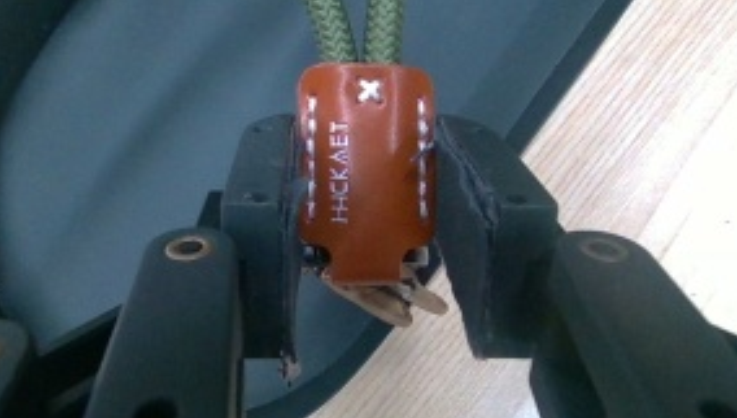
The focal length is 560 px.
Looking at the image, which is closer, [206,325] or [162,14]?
[206,325]

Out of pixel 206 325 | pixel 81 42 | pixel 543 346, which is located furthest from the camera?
pixel 81 42

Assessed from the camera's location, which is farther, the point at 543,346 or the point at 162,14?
the point at 162,14

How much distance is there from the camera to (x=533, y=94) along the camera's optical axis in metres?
0.191

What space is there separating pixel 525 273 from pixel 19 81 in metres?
0.183

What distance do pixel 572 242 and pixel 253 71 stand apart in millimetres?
138

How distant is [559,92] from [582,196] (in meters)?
0.036

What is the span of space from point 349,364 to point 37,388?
12.8 cm

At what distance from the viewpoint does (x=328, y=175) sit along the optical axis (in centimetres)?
9.7

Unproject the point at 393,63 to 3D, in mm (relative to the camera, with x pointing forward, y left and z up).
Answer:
(100, -4, 26)

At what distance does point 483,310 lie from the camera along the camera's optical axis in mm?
85

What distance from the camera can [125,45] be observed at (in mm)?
187

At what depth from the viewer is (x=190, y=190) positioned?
189 millimetres

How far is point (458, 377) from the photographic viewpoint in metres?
0.193

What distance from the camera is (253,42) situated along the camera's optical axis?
7.41 inches

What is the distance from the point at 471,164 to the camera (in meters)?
0.090

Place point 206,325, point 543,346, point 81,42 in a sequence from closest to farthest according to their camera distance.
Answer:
point 206,325
point 543,346
point 81,42

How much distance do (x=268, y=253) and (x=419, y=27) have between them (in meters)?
0.133

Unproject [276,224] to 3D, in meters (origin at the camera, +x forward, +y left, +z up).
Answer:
(0.079, 0.013, -0.002)

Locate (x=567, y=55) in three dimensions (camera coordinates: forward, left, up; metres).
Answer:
(0.191, -0.067, 0.052)

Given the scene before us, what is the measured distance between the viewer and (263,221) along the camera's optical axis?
79 mm

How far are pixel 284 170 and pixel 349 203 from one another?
0.57 inches

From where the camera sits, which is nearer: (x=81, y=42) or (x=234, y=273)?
(x=234, y=273)
